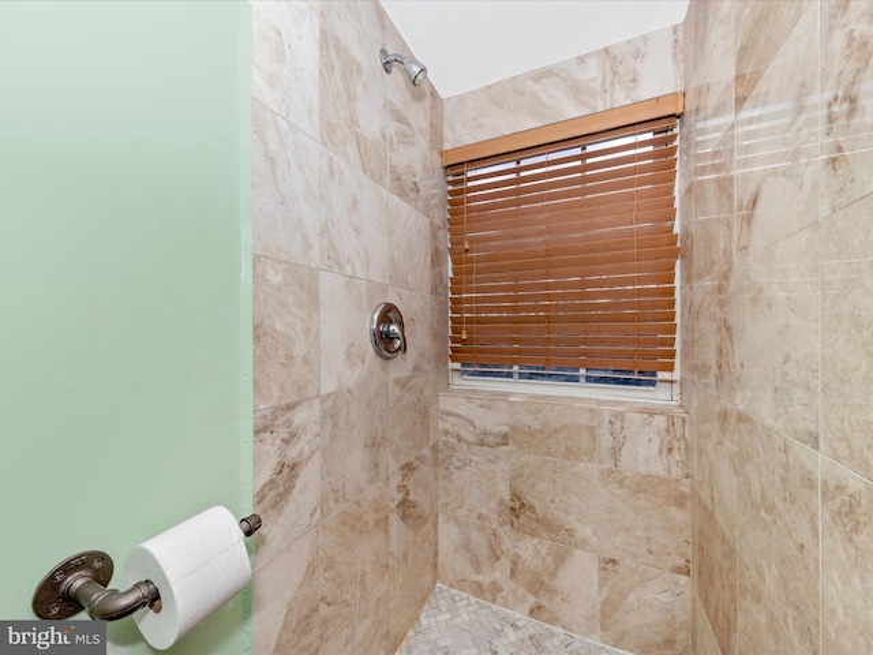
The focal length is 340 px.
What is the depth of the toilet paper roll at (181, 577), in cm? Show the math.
Endpoints: (132, 617), (248, 554)
True span ≈ 19.4 cm
Apparent span = √((248 - 132)² + (617 - 554)²) = 132 px
Distance from the camera = focal length · true span / apparent span = 340 · 19.4 / 132 = 50.0 cm
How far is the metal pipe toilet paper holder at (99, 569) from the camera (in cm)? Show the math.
Endpoints: (41, 580), (258, 530)
True span ≈ 28.8 cm
Apparent span = √((258 - 41)² + (580 - 530)²) = 223 px
Distance from the camera = focal length · true span / apparent span = 340 · 28.8 / 223 = 43.9 cm
